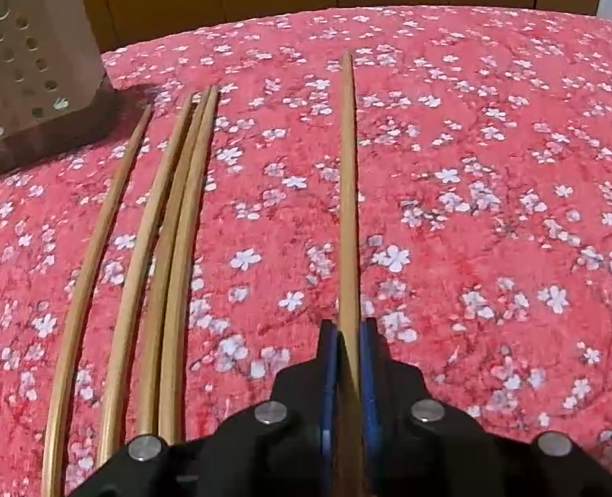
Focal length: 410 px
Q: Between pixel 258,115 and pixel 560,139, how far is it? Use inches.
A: About 6.6 inches.
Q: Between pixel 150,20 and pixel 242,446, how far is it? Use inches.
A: About 56.7 inches.
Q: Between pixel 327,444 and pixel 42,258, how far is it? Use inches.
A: About 6.6 inches.
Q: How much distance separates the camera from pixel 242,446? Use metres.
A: About 0.071 metres.
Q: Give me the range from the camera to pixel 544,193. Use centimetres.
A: About 16.1 centimetres.
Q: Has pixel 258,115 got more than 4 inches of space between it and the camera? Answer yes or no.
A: Yes.
